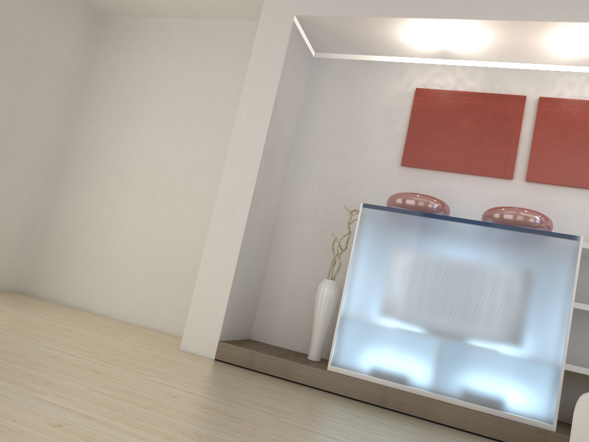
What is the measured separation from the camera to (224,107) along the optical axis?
5.69 metres

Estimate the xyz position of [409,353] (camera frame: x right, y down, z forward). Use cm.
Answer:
(88, 102, 393)

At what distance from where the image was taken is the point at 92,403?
2.44m

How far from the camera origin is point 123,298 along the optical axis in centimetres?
562

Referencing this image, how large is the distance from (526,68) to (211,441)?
427 centimetres

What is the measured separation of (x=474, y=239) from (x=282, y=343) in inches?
82.5

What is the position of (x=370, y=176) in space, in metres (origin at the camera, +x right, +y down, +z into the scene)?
(0.74, -0.43, 5.00)

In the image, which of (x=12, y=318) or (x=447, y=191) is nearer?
(x=12, y=318)

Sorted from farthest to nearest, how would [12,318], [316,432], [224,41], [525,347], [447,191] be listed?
[224,41], [447,191], [12,318], [525,347], [316,432]

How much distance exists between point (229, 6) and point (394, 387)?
14.0 feet

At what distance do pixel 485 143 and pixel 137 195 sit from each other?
374 cm

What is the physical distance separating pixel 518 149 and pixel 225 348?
3.16 metres

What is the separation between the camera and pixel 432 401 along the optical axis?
149 inches

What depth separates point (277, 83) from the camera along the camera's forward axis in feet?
15.5

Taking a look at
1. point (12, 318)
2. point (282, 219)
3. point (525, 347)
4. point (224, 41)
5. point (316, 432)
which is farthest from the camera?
point (224, 41)

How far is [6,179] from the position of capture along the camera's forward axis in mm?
5651

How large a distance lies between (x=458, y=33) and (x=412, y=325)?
2.58 meters

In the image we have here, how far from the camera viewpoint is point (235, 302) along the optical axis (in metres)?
4.59

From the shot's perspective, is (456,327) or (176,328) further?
(176,328)

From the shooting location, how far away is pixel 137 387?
2.91 m

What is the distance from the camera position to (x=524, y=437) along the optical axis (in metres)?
3.56

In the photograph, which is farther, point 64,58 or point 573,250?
point 64,58

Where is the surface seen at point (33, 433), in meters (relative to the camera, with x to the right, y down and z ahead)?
(-0.98, 0.80, 1.92)
